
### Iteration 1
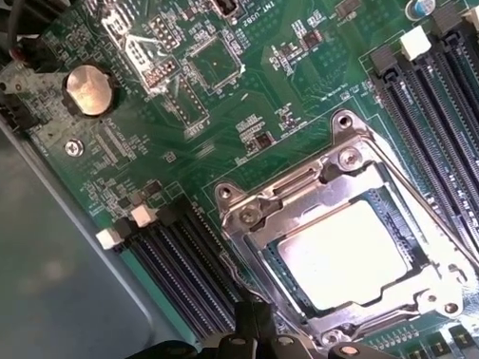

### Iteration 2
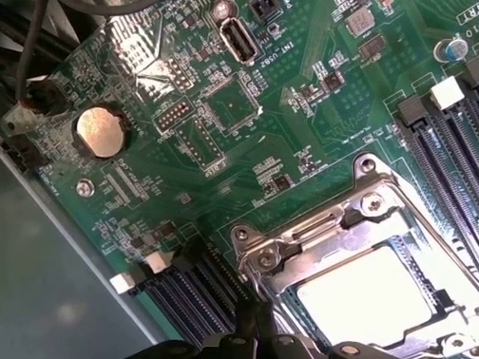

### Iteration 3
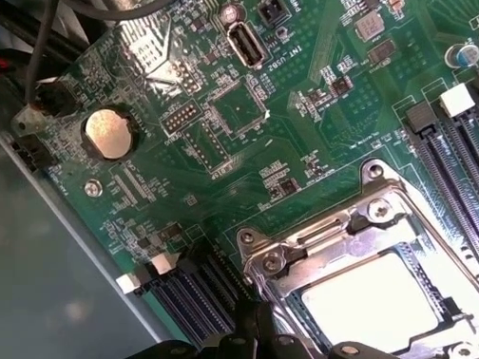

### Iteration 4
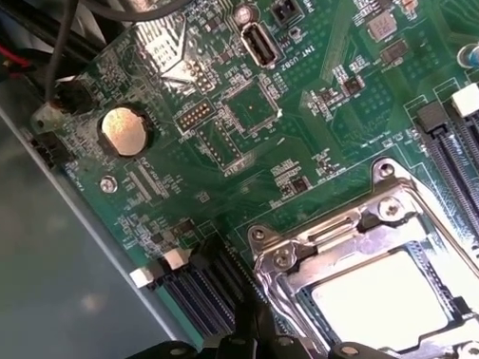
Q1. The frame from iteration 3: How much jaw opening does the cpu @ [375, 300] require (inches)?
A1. 1.7 in

